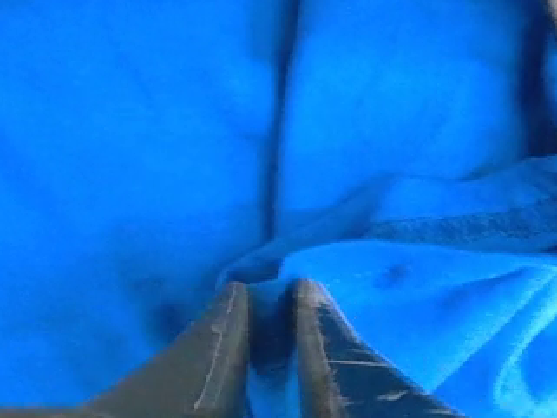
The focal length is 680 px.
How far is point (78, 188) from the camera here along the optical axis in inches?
6.64

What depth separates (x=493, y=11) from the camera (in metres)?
0.17

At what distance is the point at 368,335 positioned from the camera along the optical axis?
0.16 metres

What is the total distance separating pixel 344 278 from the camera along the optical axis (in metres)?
0.16

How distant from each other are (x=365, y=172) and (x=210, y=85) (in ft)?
0.15

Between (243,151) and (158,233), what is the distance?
0.03 metres

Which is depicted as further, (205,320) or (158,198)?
(158,198)

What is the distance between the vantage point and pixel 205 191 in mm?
173

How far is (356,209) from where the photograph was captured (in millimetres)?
168

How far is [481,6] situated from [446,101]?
2.5 cm

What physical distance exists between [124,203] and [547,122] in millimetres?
111

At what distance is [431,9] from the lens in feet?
0.55

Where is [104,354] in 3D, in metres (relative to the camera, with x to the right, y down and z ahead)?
(-0.044, 0.037, 0.171)

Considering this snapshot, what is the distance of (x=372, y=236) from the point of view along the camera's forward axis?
162 millimetres

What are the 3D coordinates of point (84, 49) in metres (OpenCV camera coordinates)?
(-0.048, -0.039, 0.164)

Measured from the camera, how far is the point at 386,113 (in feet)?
0.56

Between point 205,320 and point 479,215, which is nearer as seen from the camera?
point 205,320

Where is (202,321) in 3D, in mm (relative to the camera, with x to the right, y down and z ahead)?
(-13, 19, 114)

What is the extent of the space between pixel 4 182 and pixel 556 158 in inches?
5.37

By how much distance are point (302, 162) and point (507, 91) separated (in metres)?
0.06
